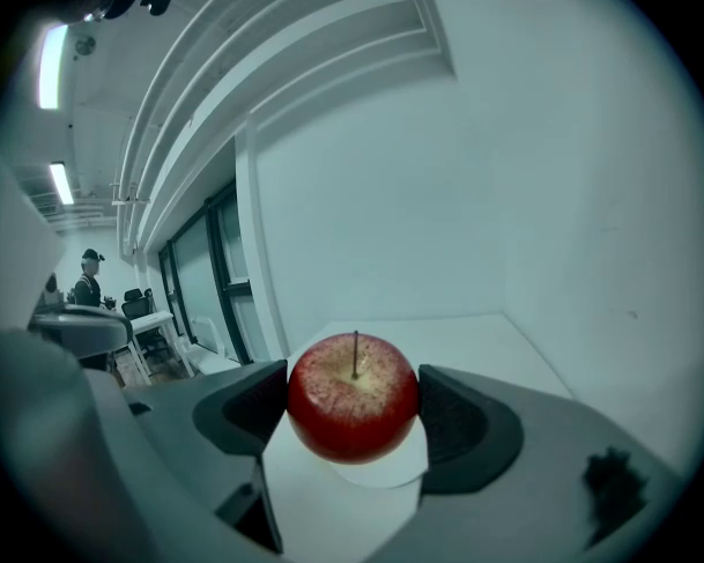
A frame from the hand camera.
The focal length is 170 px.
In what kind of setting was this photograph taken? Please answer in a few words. An indoor office or workspace
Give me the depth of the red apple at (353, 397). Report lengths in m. approx. 0.07 meters
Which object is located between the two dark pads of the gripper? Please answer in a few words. A red apple
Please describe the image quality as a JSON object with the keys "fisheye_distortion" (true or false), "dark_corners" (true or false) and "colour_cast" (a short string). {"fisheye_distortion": true, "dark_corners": true, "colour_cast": "blue-green"}
